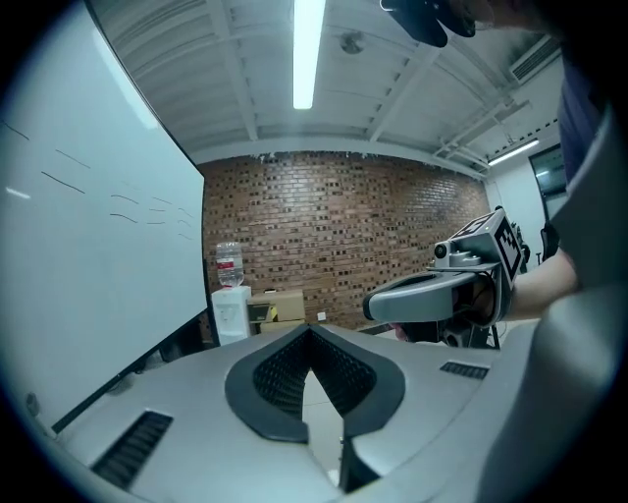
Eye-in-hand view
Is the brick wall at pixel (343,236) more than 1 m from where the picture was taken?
Yes
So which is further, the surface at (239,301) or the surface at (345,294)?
My answer is the surface at (345,294).
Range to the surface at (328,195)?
I'd say 1.71 m.
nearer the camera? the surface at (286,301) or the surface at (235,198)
The surface at (286,301) is the nearer one.
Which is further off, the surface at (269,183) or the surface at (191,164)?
The surface at (269,183), it's more distant.
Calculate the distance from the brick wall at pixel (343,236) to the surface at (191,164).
Roughly 1.54 m.
